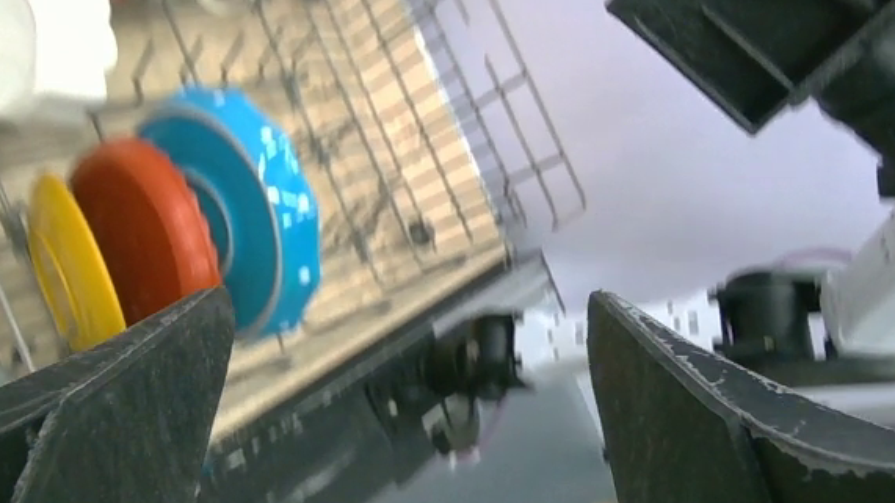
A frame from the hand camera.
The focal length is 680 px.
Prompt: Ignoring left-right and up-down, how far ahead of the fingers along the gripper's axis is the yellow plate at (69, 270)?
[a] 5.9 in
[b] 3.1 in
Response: a

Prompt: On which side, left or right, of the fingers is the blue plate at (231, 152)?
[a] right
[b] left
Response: b

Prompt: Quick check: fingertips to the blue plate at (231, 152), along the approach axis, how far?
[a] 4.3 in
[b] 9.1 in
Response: b

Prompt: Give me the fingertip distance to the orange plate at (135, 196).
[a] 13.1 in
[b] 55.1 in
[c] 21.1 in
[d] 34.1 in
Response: a

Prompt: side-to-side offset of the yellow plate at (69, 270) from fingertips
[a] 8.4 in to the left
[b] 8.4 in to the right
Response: a

